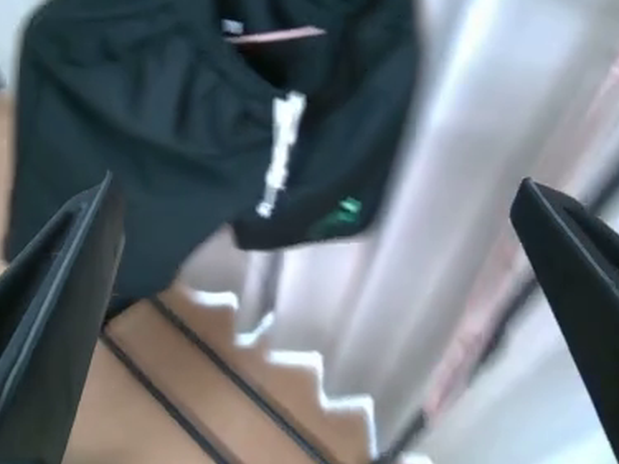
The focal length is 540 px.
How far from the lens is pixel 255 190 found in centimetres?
67.4

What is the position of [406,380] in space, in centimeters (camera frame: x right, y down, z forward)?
(19.9, 30.8, 112.2)

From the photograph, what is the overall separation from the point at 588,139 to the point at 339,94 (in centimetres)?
28.3

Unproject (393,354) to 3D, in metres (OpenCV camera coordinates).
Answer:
(0.177, 0.262, 1.159)

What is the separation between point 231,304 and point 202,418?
12.76 inches

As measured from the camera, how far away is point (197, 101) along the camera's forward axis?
1.732ft

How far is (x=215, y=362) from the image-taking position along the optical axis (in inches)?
53.44

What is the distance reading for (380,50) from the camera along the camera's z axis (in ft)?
2.090

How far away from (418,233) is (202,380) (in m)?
0.742

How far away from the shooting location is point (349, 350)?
3.742 feet

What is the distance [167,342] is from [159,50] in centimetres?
102.8

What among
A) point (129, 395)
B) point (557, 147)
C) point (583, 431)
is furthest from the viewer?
point (129, 395)

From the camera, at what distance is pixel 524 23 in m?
0.593

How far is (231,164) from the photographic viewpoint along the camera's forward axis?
627 millimetres

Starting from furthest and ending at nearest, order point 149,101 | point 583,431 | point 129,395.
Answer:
point 129,395 > point 583,431 > point 149,101

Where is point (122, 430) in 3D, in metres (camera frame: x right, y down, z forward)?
(-0.436, 0.461, 1.220)

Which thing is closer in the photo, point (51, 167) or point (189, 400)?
point (51, 167)

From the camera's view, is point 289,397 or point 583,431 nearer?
point 583,431

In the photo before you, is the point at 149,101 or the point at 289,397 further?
the point at 289,397

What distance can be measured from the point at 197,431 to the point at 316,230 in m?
0.671

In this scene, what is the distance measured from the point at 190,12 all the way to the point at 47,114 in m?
0.176

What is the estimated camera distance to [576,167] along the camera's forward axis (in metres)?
0.617

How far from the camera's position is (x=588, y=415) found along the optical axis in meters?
0.804
